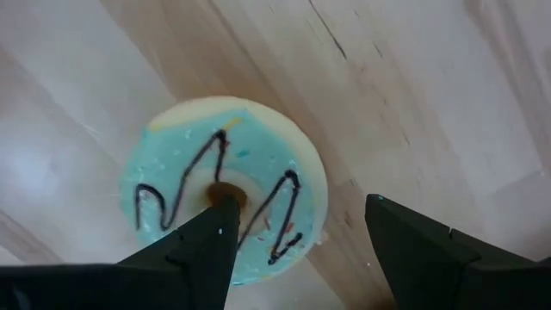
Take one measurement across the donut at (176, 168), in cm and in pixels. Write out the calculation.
Actual size ≈ 7.4 cm
Edges: (139, 143), (322, 229)
Apparent size = √((322 - 139)² + (229 - 143)²) = 202 px
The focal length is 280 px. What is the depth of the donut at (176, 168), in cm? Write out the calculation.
Distance from the camera = focal length · actual size / apparent size = 280 · 7.4 / 202 = 10.3 cm
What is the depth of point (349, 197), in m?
0.133
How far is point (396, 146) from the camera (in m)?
0.124
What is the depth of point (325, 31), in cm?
10.7
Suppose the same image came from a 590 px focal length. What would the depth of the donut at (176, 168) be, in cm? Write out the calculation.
Distance from the camera = focal length · actual size / apparent size = 590 · 7.4 / 202 = 21.6 cm
